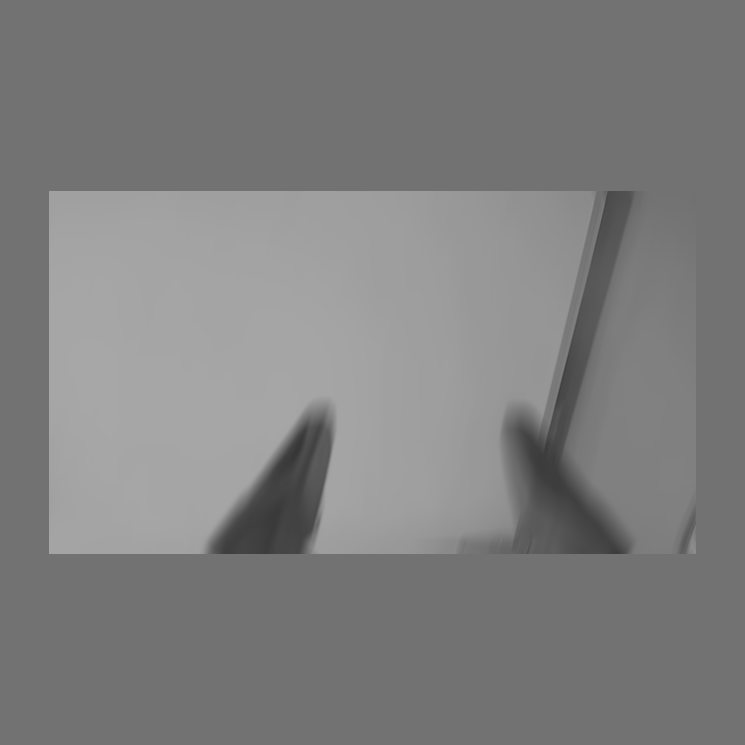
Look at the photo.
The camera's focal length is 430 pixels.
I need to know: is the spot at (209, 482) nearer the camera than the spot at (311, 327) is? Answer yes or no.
No
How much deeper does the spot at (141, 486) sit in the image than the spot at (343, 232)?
22.6cm
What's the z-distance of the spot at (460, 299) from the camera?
77.5cm
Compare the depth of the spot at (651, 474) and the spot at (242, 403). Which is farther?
The spot at (242, 403)
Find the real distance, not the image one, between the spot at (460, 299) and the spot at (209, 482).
65.0cm
